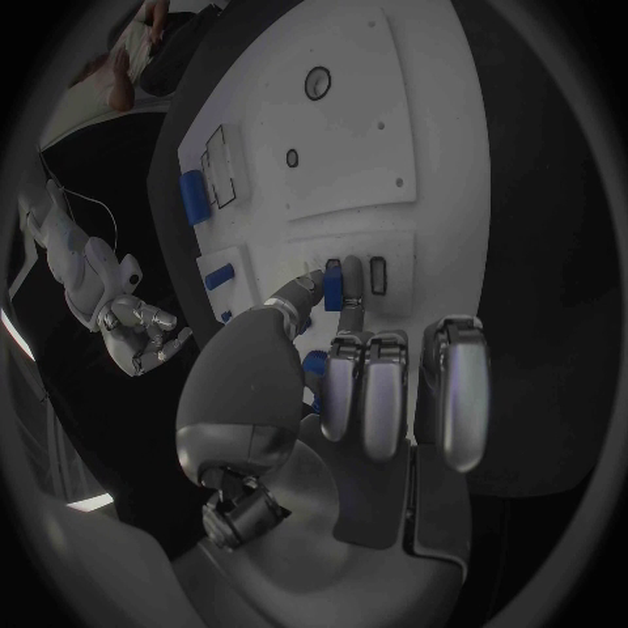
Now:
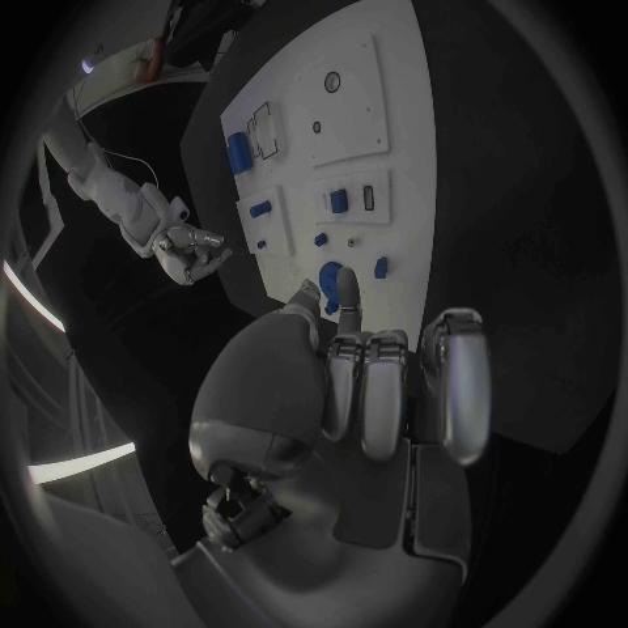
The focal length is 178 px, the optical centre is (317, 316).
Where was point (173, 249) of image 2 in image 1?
[120, 327]
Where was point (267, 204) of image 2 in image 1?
[229, 269]
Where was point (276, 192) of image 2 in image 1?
[240, 254]
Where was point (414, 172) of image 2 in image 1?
[453, 237]
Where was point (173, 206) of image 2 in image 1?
[123, 267]
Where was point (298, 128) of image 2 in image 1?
[266, 162]
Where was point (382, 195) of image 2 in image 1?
[402, 274]
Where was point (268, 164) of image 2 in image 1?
[228, 213]
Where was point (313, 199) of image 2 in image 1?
[289, 270]
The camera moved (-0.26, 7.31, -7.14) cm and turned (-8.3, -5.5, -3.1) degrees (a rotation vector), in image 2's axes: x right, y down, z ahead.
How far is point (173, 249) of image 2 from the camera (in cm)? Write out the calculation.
Match in image 1: (120, 327)
Lens distortion: too large to triangulate
Depth ≈ 26.3 cm
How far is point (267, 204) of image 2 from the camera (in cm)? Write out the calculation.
Match in image 1: (229, 269)
Lens distortion: too large to triangulate
Depth ≈ 28.2 cm
